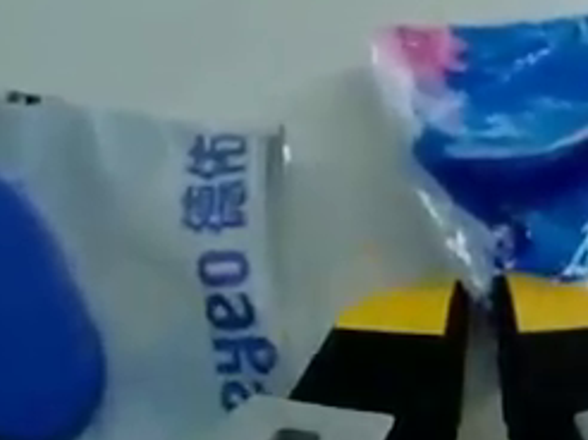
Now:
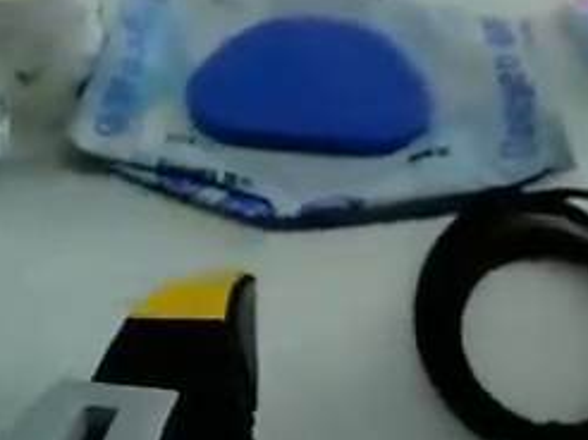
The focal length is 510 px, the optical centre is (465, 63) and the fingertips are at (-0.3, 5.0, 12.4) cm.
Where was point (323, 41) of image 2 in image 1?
out of view
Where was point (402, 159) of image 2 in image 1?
out of view
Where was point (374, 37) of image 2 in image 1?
[11, 196]
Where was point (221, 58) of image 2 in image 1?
out of view
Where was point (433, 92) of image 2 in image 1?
[99, 322]
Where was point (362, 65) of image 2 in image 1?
out of view
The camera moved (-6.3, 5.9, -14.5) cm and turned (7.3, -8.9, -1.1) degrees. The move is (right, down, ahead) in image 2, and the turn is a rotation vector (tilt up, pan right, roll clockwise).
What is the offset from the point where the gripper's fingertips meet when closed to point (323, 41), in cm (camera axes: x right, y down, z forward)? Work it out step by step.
Match in image 1: out of view, so can't triangulate
Depth ≈ 23.9 cm
Right of the camera = (x - centre x) · depth / focal length = (323 - 465) · 23.9 / 510 = -6.7 cm
Down from the camera = (y - centre y) · depth / focal length = (41 - 63) · 23.9 / 510 = -1.0 cm
Offset = (right, down, depth) - fingertips = (-6.7, -1.0, 23.9) - (-0.3, 5.0, 12.4) = (-6.4, -6.0, 11.5) cm
Between the fingers? no
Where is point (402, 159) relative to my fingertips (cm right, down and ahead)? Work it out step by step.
Match in image 1: out of view, so can't triangulate
Depth ≈ 20.9 cm
Right of the camera = (x - centre x) · depth / focal length = (402 - 465) · 20.9 / 510 = -2.6 cm
Down from the camera = (y - centre y) · depth / focal length = (159 - 63) · 20.9 / 510 = 3.9 cm
Offset = (right, down, depth) - fingertips = (-2.6, 3.9, 20.9) - (-0.3, 5.0, 12.4) = (-2.3, -1.1, 8.5) cm
Between the fingers? no
